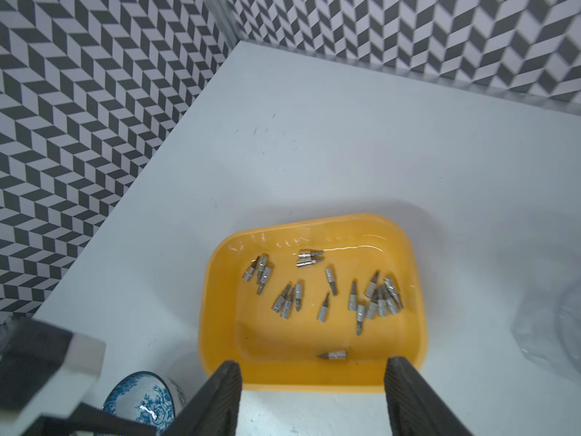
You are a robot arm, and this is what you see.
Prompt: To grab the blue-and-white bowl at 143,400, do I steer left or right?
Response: Left.

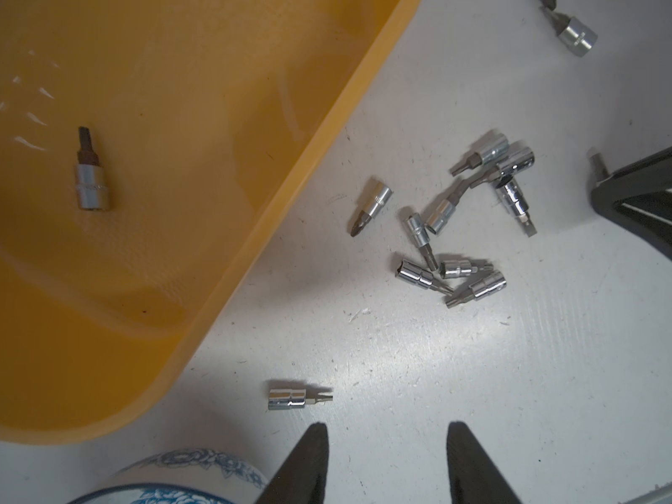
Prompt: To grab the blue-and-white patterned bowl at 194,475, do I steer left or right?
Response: Left.

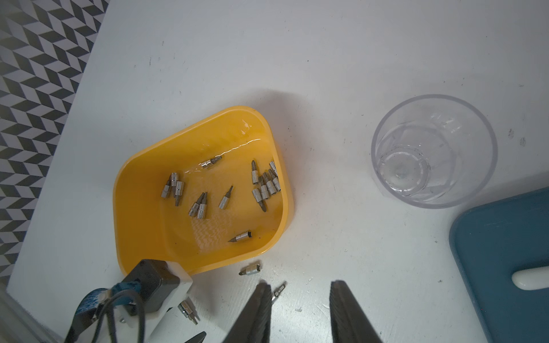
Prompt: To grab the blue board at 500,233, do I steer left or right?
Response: Right.

